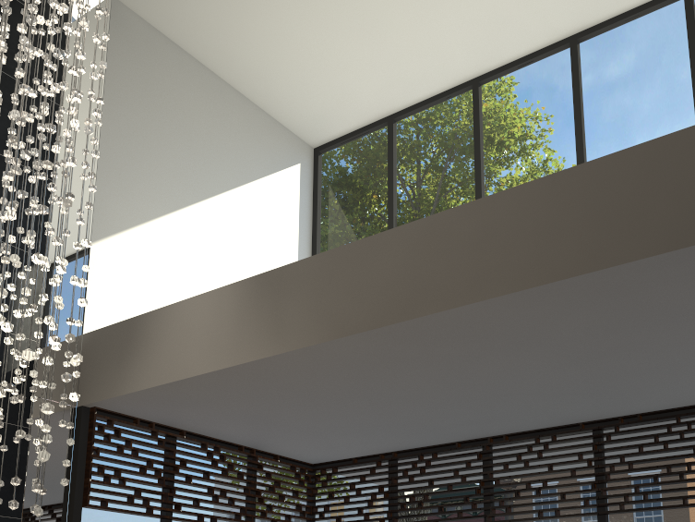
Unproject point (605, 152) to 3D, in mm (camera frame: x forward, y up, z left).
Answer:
(6200, 783, -1927)

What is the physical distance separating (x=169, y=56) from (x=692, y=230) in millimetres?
4881

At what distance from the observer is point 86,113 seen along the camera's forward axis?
604cm

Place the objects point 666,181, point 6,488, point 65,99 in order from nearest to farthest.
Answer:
1. point 666,181
2. point 6,488
3. point 65,99

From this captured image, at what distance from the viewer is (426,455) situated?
6.11 meters

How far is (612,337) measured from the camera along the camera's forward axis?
3.94m

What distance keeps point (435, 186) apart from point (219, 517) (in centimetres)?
333

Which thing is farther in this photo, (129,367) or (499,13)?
(499,13)

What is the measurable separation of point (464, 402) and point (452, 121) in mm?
3054

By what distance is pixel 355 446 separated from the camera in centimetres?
612

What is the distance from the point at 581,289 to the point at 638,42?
3.60m

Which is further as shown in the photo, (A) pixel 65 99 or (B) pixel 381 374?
(A) pixel 65 99

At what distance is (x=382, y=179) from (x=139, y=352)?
327cm

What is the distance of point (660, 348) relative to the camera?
4.06 metres

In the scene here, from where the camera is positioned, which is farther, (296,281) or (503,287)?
(296,281)

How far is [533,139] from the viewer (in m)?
6.66

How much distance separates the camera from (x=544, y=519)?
5293 mm

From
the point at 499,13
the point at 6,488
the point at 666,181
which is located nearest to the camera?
the point at 666,181

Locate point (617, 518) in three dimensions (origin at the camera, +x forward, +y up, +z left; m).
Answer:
(5.03, -1.69, -1.82)

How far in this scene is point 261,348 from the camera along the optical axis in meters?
4.33

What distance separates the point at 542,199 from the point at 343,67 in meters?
3.94

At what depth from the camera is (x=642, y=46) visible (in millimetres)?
6357

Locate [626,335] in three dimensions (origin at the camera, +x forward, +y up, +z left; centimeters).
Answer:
(391, -36, -138)
